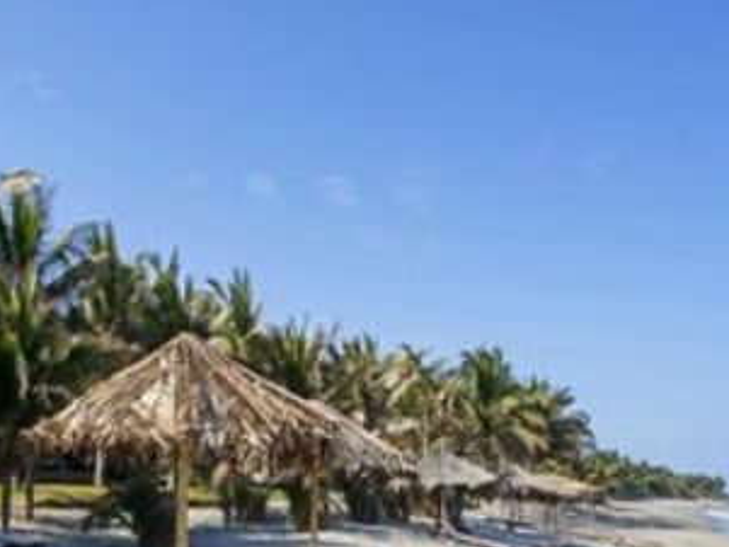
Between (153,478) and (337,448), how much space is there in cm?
832

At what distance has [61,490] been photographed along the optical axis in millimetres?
29053

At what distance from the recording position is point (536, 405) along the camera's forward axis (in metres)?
44.6

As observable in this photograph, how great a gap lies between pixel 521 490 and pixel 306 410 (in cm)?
2170

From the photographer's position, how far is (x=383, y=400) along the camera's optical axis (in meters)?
33.8

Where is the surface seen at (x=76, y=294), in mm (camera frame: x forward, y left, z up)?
(24628, 6773, -489)

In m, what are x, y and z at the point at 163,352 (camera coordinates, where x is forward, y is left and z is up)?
(8.74, 1.67, -0.66)

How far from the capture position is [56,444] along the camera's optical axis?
8548mm

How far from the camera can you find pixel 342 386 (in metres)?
30.2

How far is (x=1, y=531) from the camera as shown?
52.1ft

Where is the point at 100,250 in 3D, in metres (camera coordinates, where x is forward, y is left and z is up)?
(27.90, 7.00, 0.60)

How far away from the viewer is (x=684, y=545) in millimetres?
36470

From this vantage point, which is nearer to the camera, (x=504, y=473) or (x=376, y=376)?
(x=504, y=473)

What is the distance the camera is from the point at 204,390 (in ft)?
27.4

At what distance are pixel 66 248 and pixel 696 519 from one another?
167 ft

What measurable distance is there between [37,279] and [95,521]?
6.84 m

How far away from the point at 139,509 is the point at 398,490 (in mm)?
15623

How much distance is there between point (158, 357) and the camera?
876cm

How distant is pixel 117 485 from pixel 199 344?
8.94m
